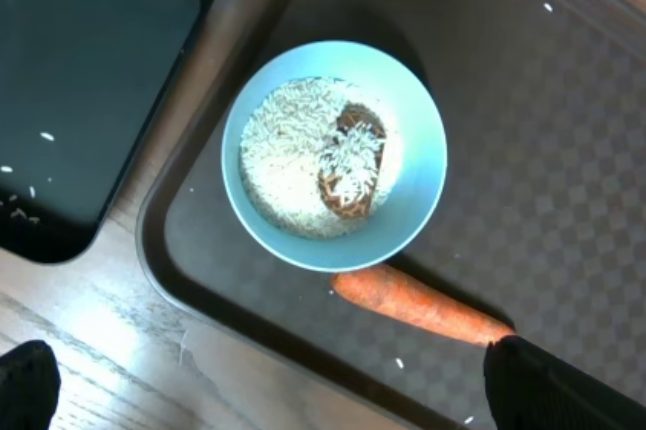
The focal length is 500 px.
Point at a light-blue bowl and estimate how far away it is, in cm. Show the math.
Pixel: (346, 60)
Endpoints: (334, 42), (334, 271)
Size in the image = 271 − 42 = 229 px
Real size ≈ 12.5 cm
Depth = focal length × real size / size in the image = 500 × 12.5 / 229 = 27.3 cm
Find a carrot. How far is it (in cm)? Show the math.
Pixel: (380, 288)
Endpoints: (416, 326), (430, 288)
Size in the image = √((430 − 416)² + (326 − 288)²) = 40 px
Real size ≈ 2.5 cm
Depth = focal length × real size / size in the image = 500 × 2.5 / 40 = 31.2 cm
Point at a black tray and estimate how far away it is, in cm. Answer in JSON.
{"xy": [591, 233], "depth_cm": 33.1}
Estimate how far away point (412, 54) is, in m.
0.310
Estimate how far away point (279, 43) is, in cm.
30.0
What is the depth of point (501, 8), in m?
0.315
